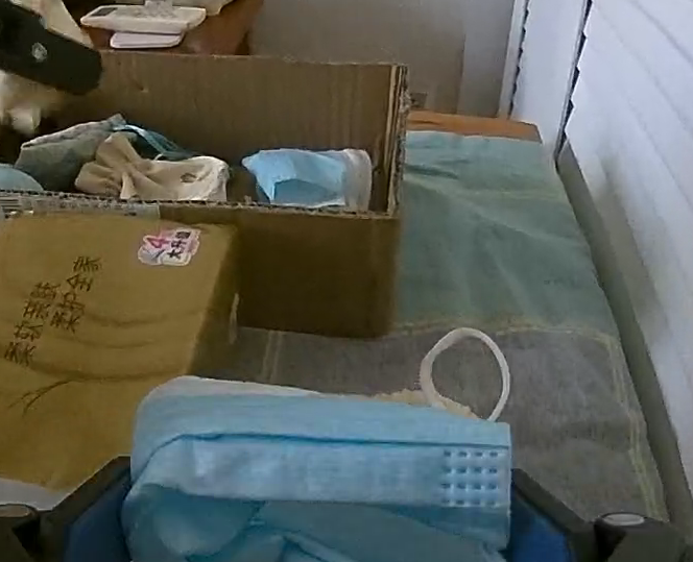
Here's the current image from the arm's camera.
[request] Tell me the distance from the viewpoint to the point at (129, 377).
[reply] 216 millimeters
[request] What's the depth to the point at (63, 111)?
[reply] 403 millimeters
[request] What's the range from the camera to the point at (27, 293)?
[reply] 243 millimeters
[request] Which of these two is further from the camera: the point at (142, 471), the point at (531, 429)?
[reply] The point at (531, 429)
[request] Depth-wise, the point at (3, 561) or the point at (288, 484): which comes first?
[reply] The point at (3, 561)
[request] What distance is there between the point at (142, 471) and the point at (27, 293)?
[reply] 155 millimeters
